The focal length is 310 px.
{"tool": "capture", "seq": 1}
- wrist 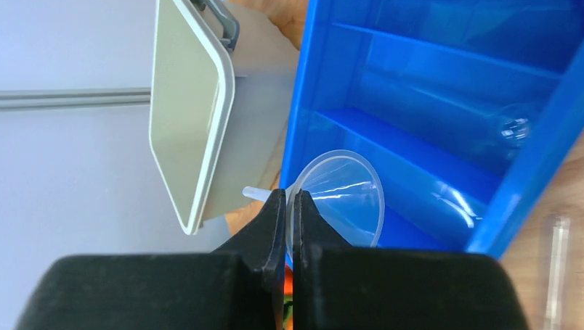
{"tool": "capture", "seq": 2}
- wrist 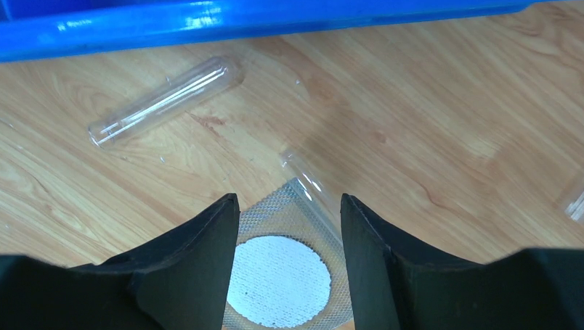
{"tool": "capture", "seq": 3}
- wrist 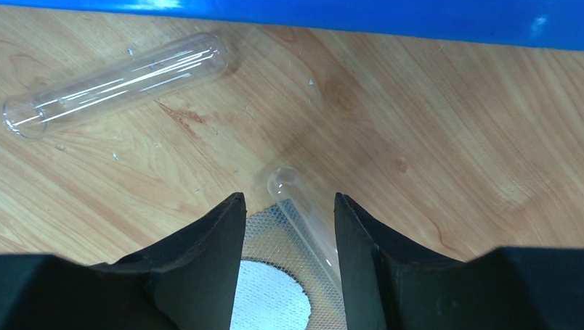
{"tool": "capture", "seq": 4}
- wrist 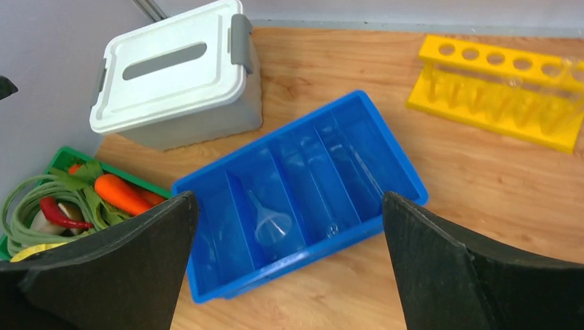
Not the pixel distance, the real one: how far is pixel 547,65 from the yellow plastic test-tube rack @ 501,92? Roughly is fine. Around 6 cm.
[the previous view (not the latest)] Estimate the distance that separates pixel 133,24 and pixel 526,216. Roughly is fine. Around 22 cm, point to point.
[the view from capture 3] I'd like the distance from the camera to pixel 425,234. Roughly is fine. The camera is 18 cm from pixel 425,234.
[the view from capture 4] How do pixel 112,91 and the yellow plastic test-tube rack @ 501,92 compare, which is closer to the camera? It looks like the yellow plastic test-tube rack @ 501,92 is nearer.
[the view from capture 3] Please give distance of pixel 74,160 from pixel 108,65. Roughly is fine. It's about 6 cm.
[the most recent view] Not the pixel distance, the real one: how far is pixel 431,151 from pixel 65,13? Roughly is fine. Estimated: 78 cm.
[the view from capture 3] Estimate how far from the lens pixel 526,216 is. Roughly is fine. Close to 18 cm.
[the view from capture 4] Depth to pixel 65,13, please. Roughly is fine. Roughly 65 cm from the viewpoint.
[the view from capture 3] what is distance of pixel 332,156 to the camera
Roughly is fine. 16 cm or so.
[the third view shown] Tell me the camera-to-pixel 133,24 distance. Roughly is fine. It's roughly 13 cm from the lens.
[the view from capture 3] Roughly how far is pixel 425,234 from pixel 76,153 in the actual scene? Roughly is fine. roughly 20 cm
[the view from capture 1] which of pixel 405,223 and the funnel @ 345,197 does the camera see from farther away The more distant is pixel 405,223.
